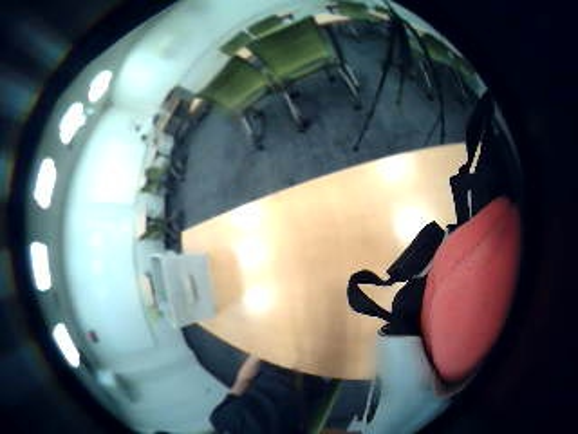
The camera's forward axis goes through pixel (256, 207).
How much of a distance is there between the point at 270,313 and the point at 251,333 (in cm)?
12.0

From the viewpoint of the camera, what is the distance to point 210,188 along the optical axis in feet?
5.834

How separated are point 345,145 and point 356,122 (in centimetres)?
22.5

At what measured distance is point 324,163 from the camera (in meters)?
0.940

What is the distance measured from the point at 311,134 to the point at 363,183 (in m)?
1.016

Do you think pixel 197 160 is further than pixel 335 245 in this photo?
Yes

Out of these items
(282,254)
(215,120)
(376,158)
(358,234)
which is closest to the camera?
(358,234)

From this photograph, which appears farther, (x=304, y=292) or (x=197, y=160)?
(x=197, y=160)

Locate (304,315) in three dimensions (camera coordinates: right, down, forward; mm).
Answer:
(105, 238, 249)

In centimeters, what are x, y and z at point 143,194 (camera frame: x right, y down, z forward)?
(-235.1, -27.6, 239.6)

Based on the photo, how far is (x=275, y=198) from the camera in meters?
0.340

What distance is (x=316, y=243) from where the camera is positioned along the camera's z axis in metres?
0.255

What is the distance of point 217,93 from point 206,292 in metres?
1.233

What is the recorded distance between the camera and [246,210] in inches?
15.57

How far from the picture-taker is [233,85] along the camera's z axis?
804 millimetres

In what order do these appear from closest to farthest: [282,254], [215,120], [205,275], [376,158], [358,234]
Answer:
[358,234], [282,254], [205,275], [376,158], [215,120]

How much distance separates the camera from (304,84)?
3.578ft

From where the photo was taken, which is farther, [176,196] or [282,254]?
[176,196]

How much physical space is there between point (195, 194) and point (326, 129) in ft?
6.036

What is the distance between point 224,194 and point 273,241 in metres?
1.340

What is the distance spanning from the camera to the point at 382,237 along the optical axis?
182 mm

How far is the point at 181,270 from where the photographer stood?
0.395m

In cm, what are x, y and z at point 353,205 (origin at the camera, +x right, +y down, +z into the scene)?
(17.0, -0.4, 21.6)
